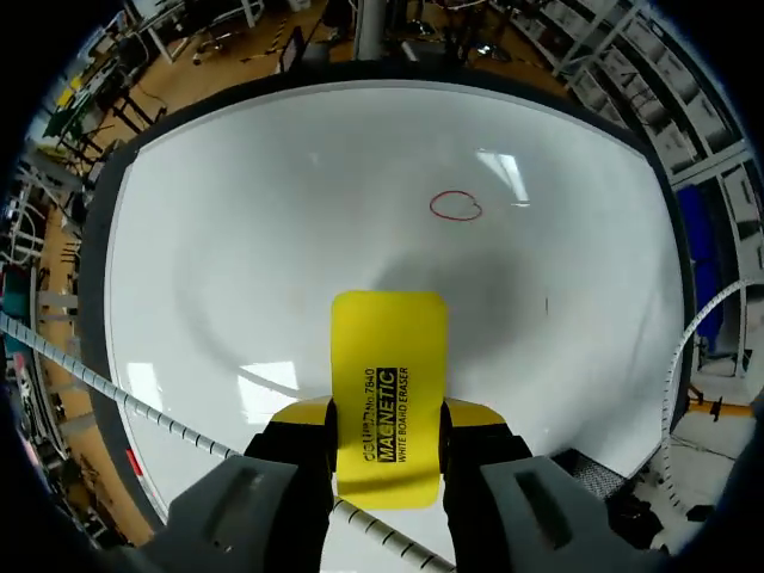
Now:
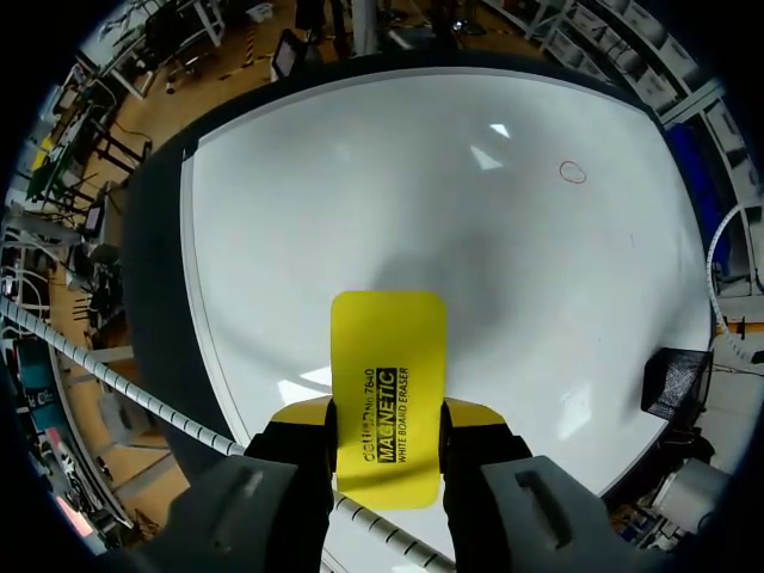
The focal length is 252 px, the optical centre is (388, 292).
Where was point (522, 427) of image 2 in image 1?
hidden
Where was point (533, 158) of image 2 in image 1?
[389, 185]
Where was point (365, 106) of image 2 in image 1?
[238, 132]
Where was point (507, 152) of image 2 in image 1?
[353, 178]
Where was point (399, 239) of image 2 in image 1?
[208, 265]
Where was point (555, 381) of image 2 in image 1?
hidden
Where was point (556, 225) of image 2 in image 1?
[387, 272]
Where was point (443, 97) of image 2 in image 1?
[313, 116]
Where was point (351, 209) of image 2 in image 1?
[188, 233]
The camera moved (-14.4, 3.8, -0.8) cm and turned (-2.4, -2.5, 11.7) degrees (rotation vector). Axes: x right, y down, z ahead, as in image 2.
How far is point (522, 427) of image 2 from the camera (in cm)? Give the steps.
In image 1: hidden, so can't triangulate
Estimated depth ≈ 16.8 cm
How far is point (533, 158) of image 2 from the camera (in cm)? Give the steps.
In image 1: (389, 185)
Lens distortion: too large to triangulate
Estimated depth ≈ 18.3 cm
